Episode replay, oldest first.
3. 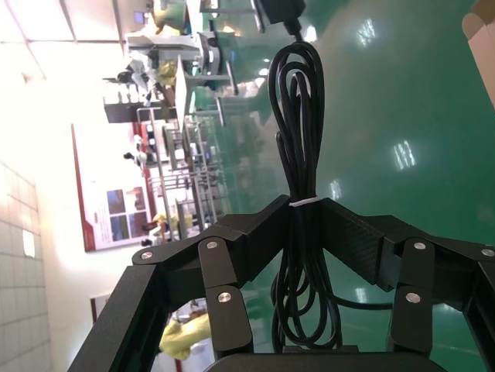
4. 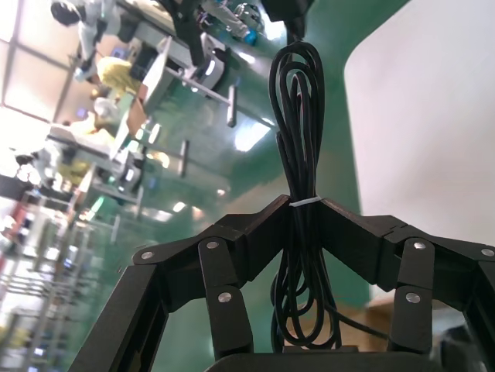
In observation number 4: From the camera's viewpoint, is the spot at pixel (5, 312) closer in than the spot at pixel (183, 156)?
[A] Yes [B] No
[B]

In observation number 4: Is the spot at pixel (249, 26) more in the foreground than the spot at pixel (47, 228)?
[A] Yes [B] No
[A]

